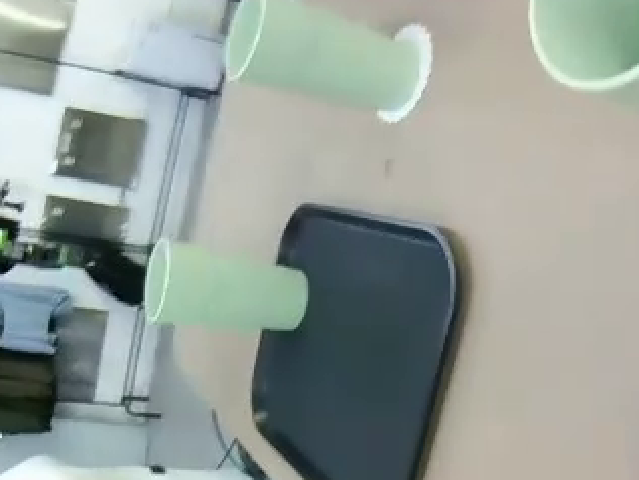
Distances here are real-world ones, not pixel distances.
- How far off is pixel (555,303) from pixel (103,347)?
- 4.2 m
- Quick one: pixel (351,267) nearer the lens than pixel (152,460)? Answer yes or no.
- yes
- Can you tell how far pixel (154,378) is from the camera?
- 4.4 m
- distance camera pixel (121,172)
- 4.3 m
- Looking at this photo, what's the depth of pixel (103,347)?
- 4.3 m
- Pixel (537,204) — depth?
- 0.5 m
- how far pixel (351,267) from pixel (154,378)
- 4.0 m
